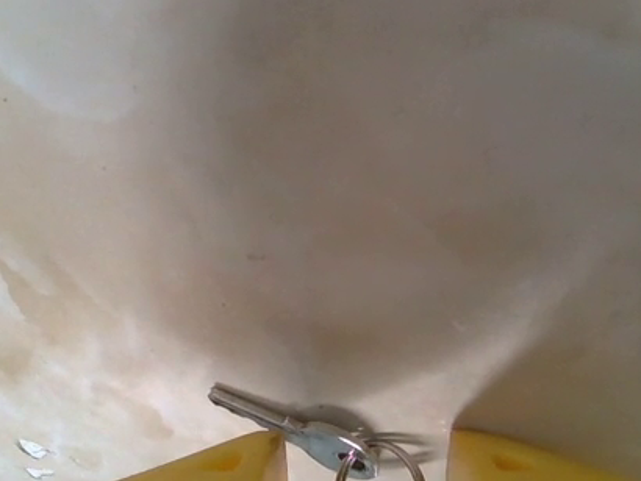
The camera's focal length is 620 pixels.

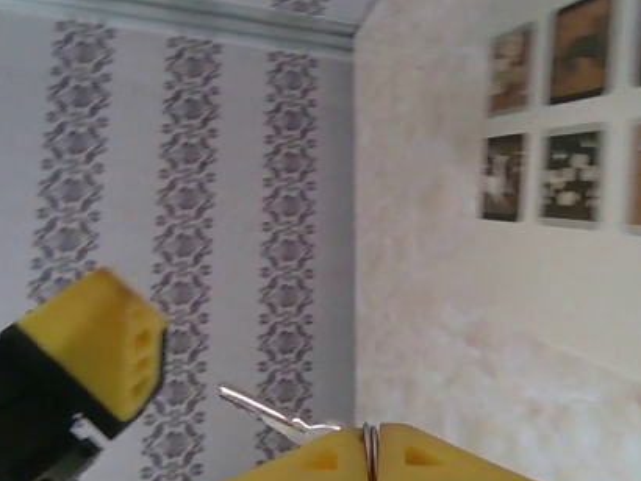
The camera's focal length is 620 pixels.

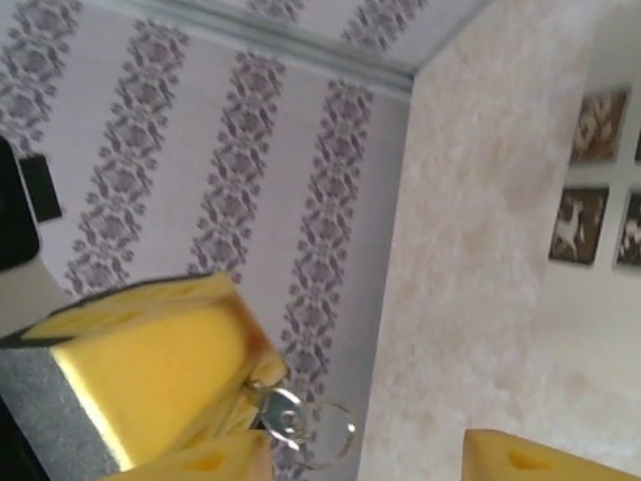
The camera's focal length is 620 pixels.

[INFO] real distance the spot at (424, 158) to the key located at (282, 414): 62.8 cm
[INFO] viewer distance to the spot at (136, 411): 13.0 cm
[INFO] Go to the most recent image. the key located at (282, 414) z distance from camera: 13.9 cm
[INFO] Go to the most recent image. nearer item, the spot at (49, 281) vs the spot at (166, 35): The spot at (49, 281)
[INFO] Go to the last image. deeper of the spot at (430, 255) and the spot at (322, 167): The spot at (322, 167)
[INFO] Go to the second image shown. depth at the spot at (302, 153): 84.1 cm
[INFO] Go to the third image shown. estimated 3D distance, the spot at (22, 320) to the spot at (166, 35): 70.9 cm
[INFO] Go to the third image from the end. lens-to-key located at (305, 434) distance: 9.8 cm
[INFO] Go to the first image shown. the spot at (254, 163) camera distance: 7.4 cm
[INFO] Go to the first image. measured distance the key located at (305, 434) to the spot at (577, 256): 5.4 cm
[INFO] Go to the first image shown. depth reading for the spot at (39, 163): 8.9 cm
